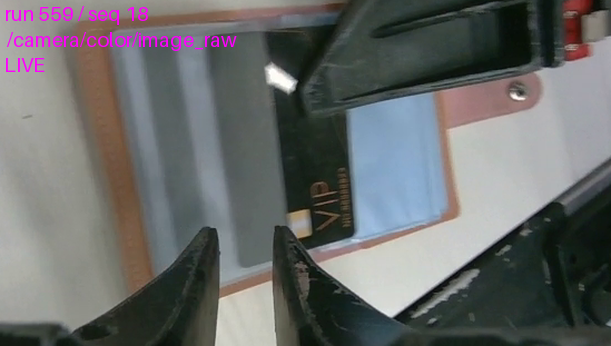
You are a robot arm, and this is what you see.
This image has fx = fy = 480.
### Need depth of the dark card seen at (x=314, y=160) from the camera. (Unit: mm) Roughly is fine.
190 millimeters

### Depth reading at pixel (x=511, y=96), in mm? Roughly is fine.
262 millimeters

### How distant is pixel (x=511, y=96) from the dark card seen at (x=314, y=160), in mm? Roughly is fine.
130 millimeters

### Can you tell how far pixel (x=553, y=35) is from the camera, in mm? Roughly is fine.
160 millimeters

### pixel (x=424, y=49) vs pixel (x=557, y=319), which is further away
pixel (x=557, y=319)

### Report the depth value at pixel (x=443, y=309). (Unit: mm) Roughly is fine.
246 millimeters

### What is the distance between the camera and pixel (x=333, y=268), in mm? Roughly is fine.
210 millimeters

